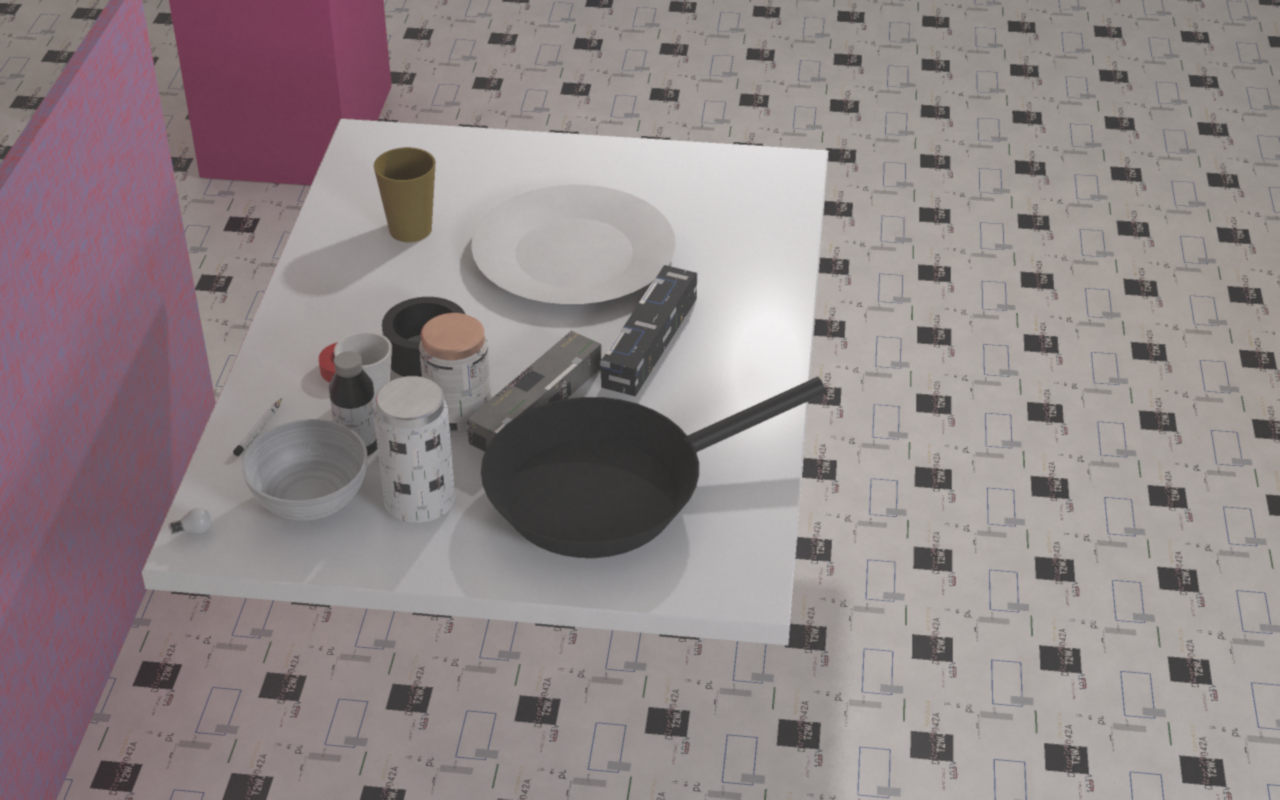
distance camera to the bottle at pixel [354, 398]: 216 cm.
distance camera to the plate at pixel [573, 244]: 253 cm.
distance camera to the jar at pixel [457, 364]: 219 cm.
